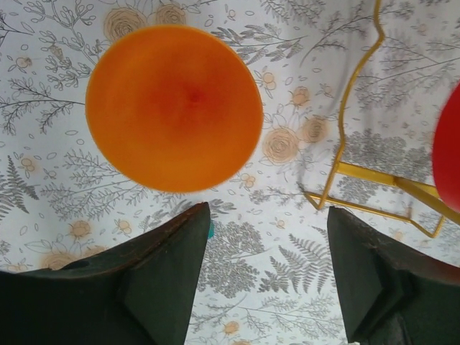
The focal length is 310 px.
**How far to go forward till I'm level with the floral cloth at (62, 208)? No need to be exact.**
10 centimeters.

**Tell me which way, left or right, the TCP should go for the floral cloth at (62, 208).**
Left.

